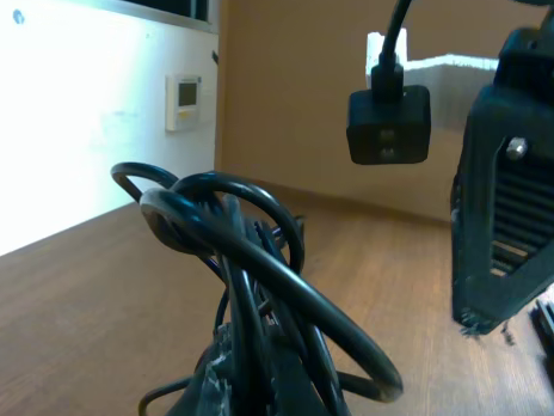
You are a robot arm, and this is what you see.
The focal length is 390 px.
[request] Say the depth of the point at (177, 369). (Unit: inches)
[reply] 15.5
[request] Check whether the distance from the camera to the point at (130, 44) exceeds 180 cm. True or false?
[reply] false
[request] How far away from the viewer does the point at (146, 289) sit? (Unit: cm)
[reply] 52.3
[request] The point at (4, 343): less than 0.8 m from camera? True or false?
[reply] true
